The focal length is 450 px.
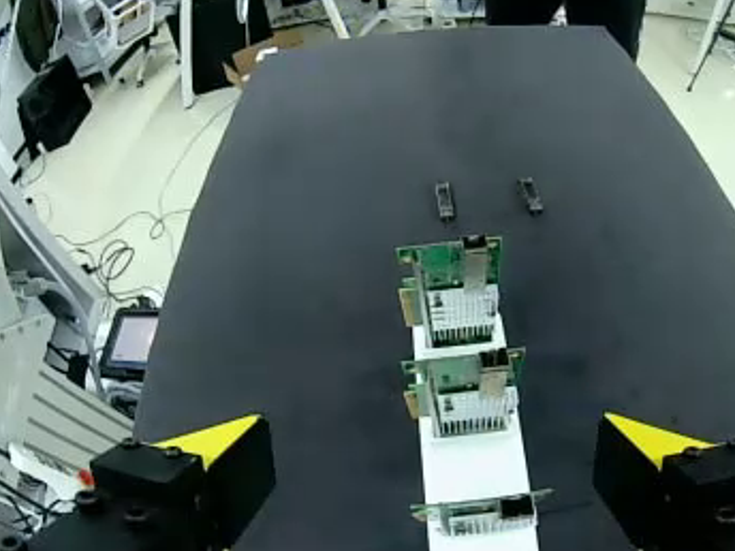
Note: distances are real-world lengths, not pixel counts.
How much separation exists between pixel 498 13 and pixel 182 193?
4.752 feet

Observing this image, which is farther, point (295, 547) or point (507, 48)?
point (507, 48)

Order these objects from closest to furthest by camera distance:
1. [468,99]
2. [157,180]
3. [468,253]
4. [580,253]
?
[468,253] → [580,253] → [468,99] → [157,180]

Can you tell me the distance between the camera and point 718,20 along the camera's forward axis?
1.60m

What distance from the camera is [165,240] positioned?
1.70 m

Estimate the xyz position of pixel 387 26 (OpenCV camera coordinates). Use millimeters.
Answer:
(68, -1444, 2350)

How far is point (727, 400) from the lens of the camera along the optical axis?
29.2cm

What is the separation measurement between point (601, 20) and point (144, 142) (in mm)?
2227

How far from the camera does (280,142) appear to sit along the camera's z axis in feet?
2.02

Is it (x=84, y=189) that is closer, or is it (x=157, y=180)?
(x=157, y=180)

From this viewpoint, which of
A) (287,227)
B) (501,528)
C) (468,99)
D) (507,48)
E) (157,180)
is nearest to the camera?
(501,528)

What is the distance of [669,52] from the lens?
198.0cm

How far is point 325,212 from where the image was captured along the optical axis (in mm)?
516

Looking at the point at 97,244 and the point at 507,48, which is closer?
the point at 507,48

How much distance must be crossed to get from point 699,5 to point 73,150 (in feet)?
14.95

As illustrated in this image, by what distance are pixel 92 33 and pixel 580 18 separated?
3.51m

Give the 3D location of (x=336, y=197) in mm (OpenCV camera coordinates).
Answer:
(-38, -91, 528)

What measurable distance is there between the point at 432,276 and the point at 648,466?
222 mm

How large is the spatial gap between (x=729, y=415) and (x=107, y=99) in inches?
140.00

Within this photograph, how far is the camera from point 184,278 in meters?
0.50

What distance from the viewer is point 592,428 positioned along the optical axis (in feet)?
1.04

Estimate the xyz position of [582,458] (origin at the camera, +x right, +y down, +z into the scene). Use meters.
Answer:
(0.163, 0.147, 0.306)

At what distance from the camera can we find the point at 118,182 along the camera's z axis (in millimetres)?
2028
